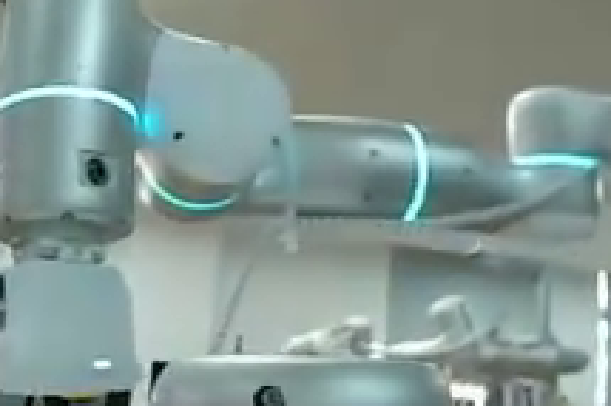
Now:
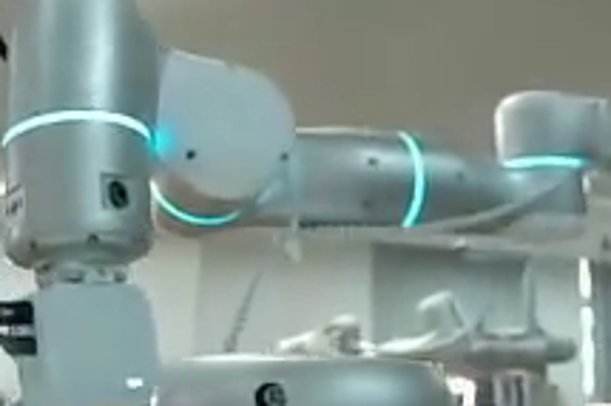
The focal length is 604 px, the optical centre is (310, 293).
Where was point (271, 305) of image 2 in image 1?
[280, 304]
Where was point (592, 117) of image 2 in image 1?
[607, 117]
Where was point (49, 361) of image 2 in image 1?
[18, 338]
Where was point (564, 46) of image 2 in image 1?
[589, 54]
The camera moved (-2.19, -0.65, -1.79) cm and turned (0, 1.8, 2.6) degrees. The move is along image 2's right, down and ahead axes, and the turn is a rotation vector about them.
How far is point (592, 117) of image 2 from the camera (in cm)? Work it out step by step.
Match in image 1: (607, 117)
Lens distortion: too large to triangulate
Depth ≈ 58.7 cm
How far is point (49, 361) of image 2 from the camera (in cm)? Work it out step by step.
Match in image 1: (18, 338)
Lens distortion: too large to triangulate
Depth ≈ 30.8 cm
